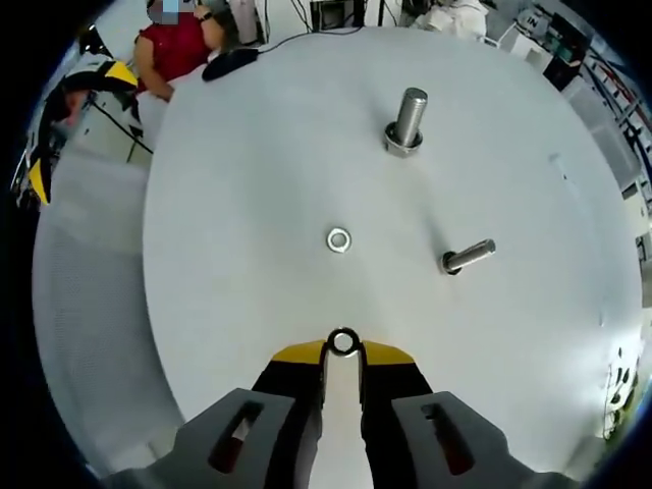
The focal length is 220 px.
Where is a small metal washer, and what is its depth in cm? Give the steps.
Location: (336, 231)
Edges: (330, 232), (348, 250)
Apparent span = sqrt((348 - 330)**2 + (250 - 232)**2) = 25 px
Actual span ~ 2.0 cm
Depth = focal length * actual span / apparent span = 220 * 2.0 / 25 = 17.6 cm
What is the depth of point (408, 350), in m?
0.15
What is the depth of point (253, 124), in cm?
21.0
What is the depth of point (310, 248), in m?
0.17
